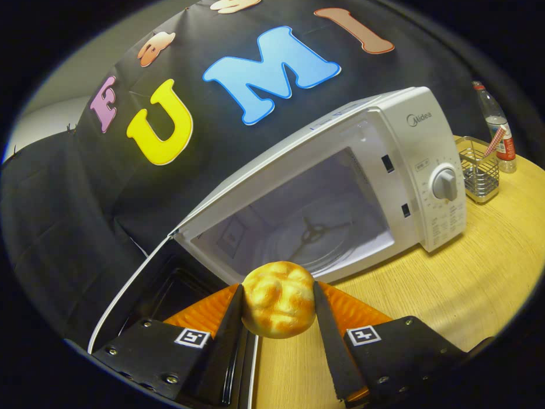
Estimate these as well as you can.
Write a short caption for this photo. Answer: A robot gripper holds a golden bun in front of a white microwave on a wooden table.
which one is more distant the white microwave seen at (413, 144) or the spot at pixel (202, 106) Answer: The spot at pixel (202, 106)
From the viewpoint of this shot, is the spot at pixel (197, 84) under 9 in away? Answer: No
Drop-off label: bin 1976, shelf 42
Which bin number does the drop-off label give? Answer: The label gives bin 1976.
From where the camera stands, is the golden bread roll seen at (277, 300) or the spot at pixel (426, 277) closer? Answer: The golden bread roll seen at (277, 300)
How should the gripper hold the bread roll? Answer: Gently, without squashing it.
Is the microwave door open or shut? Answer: The microwave door is open.
